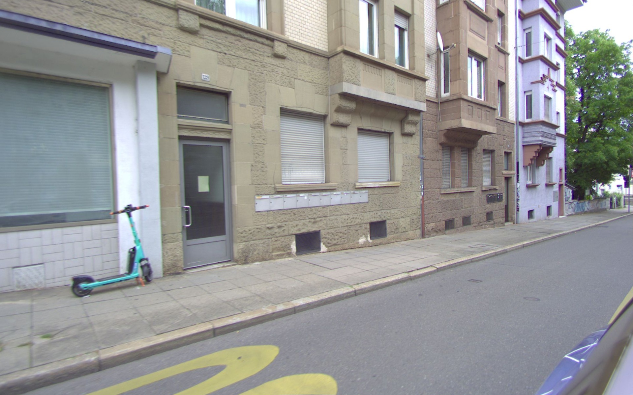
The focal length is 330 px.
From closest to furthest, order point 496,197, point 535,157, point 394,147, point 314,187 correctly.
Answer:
point 314,187 → point 394,147 → point 496,197 → point 535,157

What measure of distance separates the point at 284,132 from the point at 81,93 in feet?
12.9

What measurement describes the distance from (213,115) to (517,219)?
1641 centimetres

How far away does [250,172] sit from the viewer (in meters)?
6.88

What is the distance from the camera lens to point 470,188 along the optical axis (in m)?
13.4

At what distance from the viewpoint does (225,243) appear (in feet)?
22.1

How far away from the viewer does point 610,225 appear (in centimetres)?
1687

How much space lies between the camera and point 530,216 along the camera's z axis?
63.4 ft

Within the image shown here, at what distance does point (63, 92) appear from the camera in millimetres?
4942

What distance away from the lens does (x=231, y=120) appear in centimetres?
667

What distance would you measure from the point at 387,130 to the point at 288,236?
15.9 ft

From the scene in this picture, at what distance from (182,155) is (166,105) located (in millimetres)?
895

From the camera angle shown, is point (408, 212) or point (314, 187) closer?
point (314, 187)

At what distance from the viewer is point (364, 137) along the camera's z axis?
9.50m

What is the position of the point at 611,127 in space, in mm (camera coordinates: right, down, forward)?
(30381, -6491, 33267)

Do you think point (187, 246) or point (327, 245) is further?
point (327, 245)

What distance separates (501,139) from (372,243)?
10.3 m

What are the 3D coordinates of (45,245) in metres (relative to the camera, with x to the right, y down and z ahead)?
(-3.89, 0.72, 4.78)

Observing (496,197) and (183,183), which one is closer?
(183,183)

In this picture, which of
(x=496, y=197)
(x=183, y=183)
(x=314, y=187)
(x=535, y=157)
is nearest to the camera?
(x=183, y=183)

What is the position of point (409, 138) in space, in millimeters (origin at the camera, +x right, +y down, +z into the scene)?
(3172, -1733, 10666)

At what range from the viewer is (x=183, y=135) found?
6.17 meters

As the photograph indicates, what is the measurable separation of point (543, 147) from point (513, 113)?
173 inches
